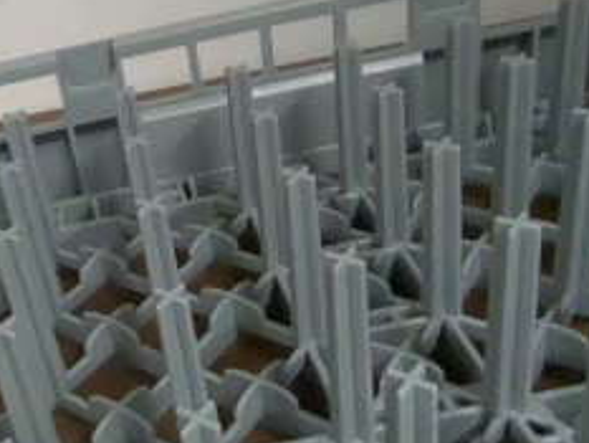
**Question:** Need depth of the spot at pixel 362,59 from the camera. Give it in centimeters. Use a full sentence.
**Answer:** The picture puts the spot at pixel 362,59 at a depth of 46.4 centimetres.

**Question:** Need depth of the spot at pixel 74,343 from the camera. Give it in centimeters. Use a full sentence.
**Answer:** The picture puts the spot at pixel 74,343 at a depth of 36.1 centimetres.

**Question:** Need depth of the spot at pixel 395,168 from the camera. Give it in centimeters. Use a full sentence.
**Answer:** The picture puts the spot at pixel 395,168 at a depth of 38.7 centimetres.

